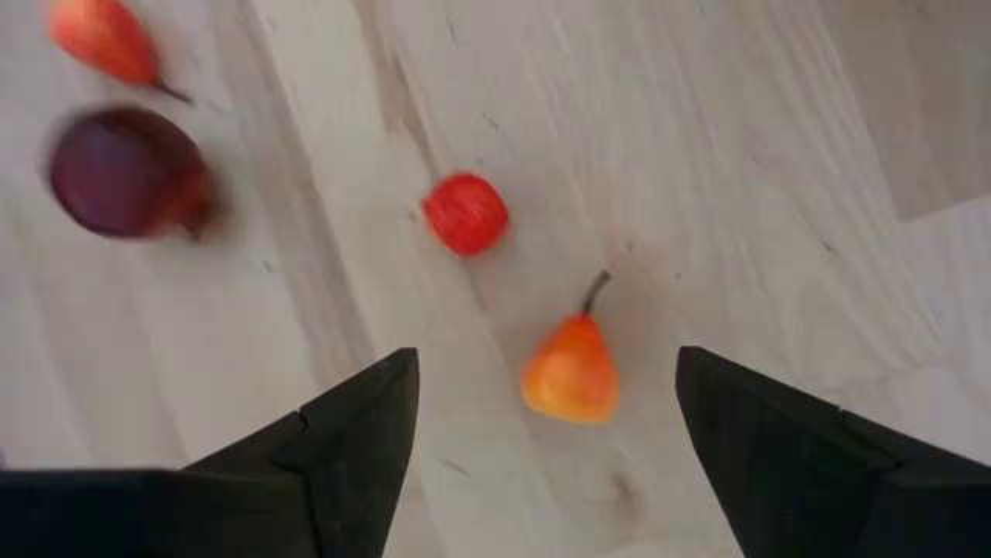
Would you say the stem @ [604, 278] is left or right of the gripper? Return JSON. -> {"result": "right"}
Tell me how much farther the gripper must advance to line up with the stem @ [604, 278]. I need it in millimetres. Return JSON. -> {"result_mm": 72}
